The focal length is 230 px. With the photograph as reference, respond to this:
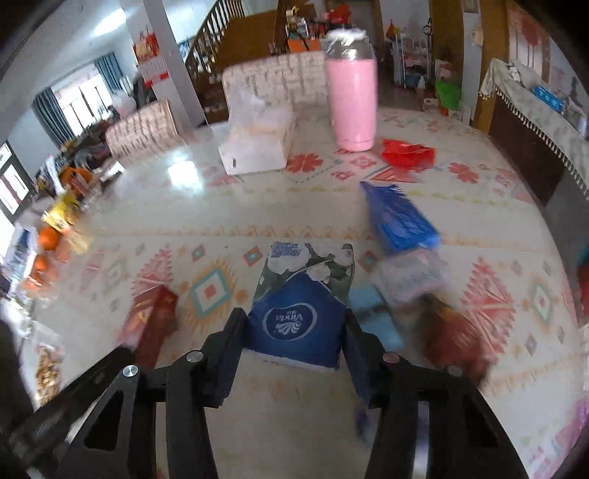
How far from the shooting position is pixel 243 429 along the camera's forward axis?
0.137 m

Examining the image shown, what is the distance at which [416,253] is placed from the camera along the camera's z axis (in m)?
0.159

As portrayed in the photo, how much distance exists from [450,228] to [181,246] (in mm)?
322

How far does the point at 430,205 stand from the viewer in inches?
8.97

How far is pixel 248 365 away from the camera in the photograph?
0.170 m

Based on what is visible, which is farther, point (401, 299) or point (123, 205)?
point (123, 205)

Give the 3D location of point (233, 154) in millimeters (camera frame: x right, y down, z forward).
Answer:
(-80, -141, 291)

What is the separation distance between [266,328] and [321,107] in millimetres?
514

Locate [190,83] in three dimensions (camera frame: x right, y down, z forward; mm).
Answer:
(-1262, -2142, 2021)

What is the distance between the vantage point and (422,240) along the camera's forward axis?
6.44 inches

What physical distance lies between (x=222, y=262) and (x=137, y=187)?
13.89 inches

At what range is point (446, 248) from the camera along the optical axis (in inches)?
7.60

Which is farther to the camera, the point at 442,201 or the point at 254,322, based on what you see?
the point at 442,201

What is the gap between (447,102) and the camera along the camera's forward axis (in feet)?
5.676

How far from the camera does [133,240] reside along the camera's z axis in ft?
0.971

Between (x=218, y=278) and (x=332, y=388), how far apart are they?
0.501ft

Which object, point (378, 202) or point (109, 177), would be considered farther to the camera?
point (109, 177)
